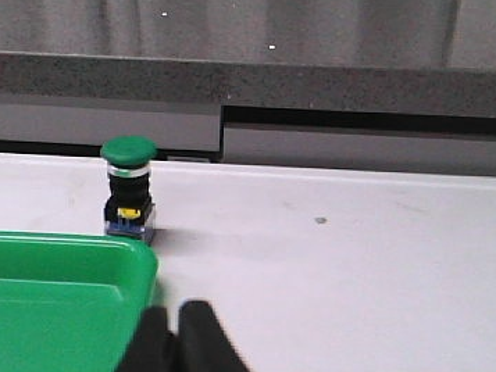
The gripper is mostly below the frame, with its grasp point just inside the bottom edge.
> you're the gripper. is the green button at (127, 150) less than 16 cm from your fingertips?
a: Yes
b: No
b: No
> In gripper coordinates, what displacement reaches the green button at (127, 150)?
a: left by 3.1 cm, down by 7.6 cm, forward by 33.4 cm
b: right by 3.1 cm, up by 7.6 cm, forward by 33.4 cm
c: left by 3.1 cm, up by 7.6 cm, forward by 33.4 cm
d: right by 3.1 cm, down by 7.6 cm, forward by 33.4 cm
a: left by 3.1 cm, down by 7.6 cm, forward by 33.4 cm
